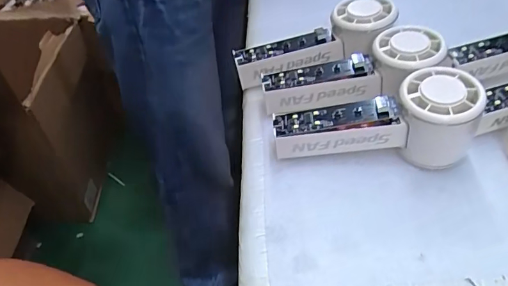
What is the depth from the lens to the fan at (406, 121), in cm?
32.8
